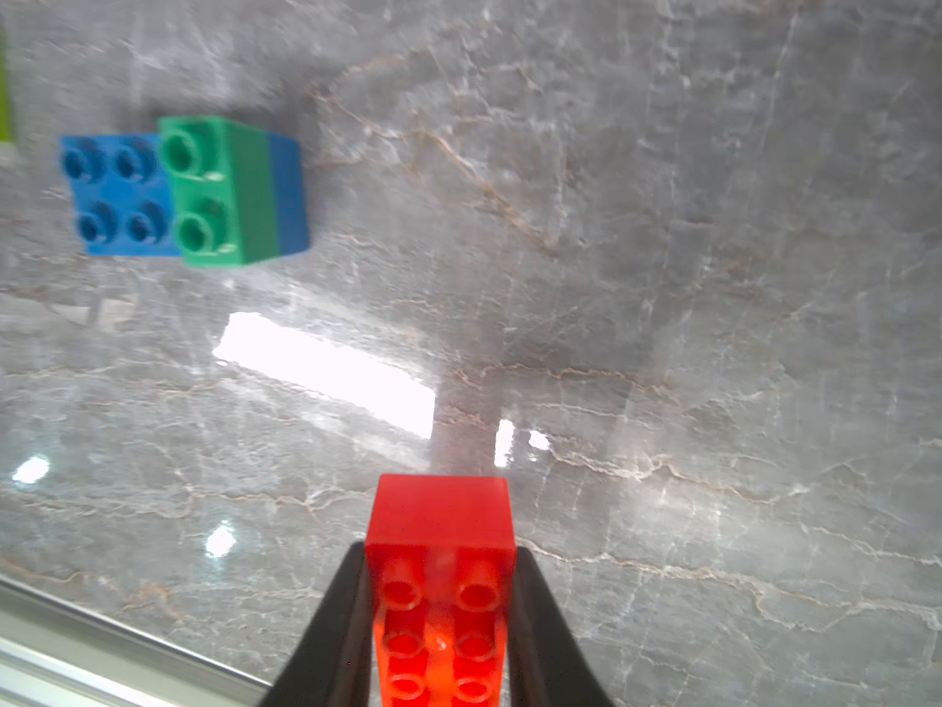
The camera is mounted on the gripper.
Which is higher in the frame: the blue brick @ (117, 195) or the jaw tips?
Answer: The blue brick @ (117, 195).
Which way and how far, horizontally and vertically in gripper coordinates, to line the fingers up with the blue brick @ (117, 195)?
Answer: Left: 9.5 centimetres, then up: 7.2 centimetres.
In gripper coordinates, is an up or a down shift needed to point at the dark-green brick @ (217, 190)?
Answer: Up.
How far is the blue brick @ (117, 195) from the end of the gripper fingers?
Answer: 13.2 centimetres.
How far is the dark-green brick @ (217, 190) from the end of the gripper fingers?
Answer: 9.8 centimetres.
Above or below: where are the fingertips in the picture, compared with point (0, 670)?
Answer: Above.
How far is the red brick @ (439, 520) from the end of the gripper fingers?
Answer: 1.6 centimetres.
